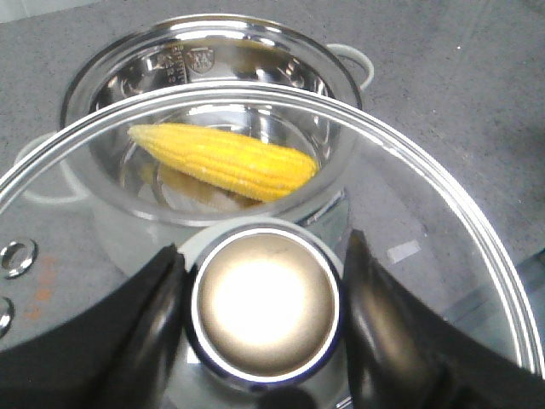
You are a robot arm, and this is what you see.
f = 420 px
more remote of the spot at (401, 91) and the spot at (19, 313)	spot at (401, 91)
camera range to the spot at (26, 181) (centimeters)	17.8
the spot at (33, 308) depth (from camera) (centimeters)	36.2
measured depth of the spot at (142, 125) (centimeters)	34.3
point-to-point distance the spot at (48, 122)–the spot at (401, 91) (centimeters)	44.7
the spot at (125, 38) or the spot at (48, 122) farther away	spot at (48, 122)
